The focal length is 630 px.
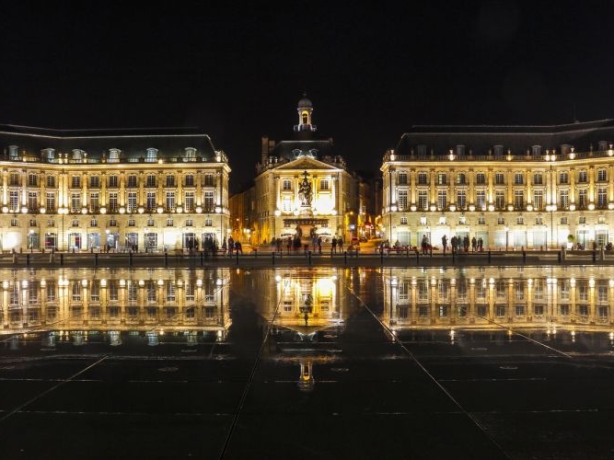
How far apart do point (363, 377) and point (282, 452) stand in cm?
287

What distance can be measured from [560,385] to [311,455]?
3.82 meters

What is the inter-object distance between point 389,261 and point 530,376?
33.6m

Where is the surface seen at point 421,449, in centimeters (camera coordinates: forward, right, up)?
(564, 101, -194)

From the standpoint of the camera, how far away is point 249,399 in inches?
281

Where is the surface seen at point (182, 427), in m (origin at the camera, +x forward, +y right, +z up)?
(6.19, -1.22, -1.94)

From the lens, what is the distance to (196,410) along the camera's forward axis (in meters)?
6.71

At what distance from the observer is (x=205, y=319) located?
1346cm

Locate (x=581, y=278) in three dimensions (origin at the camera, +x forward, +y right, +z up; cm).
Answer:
(2540, 1086, -192)

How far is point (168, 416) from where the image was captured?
21.4 ft

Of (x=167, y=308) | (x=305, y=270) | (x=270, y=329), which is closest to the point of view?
(x=270, y=329)

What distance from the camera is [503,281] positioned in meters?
23.3

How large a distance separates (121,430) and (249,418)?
1275mm

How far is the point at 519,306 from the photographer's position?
15.5 m

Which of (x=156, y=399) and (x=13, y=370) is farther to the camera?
(x=13, y=370)

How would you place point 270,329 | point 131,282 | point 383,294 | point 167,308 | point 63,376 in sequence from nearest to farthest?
point 63,376 < point 270,329 < point 167,308 < point 383,294 < point 131,282

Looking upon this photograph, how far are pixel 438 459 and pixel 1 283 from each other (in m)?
22.5

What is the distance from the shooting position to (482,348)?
10.2m

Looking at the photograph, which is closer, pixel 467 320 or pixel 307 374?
pixel 307 374

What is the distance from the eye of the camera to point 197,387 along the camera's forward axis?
25.1 feet

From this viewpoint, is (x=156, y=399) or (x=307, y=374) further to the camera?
(x=307, y=374)

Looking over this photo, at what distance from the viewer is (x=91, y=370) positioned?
859 centimetres

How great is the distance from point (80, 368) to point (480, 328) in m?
7.30
